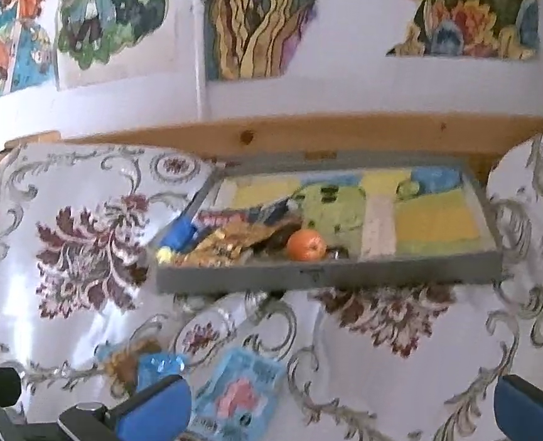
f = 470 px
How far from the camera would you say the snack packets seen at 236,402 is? Its depth is about 35.9 centimetres.
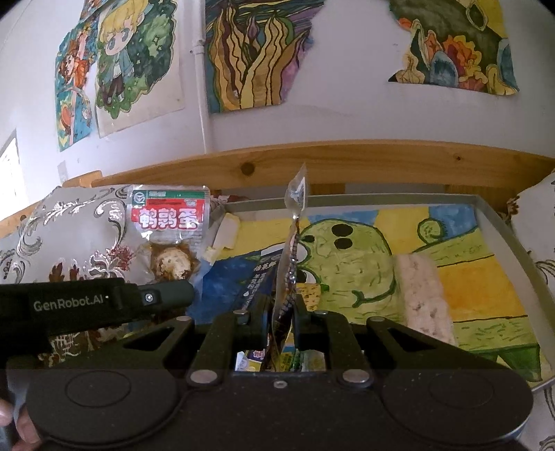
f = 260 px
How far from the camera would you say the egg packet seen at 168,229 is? Its depth is about 18.6 centimetres.
